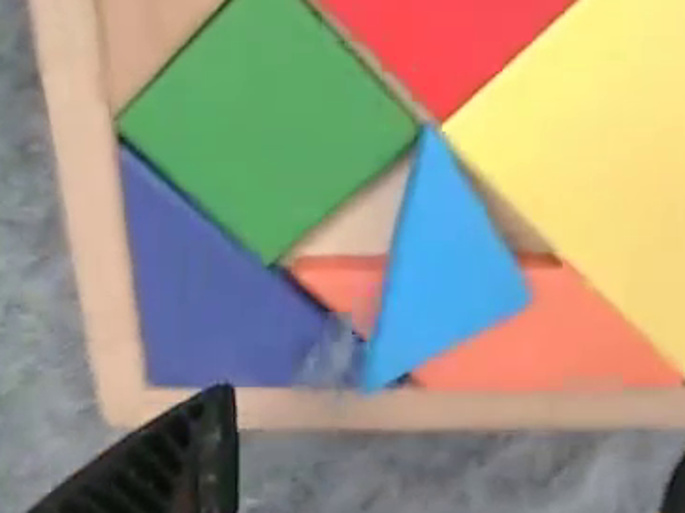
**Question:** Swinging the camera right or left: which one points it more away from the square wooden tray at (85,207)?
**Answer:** right

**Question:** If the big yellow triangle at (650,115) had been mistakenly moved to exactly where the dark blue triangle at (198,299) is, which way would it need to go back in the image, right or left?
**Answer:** right

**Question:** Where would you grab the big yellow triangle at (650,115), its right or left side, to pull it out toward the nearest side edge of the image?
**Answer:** right

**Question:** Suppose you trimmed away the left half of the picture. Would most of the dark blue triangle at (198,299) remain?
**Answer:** no

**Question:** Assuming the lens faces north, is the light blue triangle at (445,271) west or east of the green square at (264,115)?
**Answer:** east

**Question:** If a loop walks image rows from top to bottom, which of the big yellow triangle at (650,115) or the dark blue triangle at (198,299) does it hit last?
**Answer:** the dark blue triangle

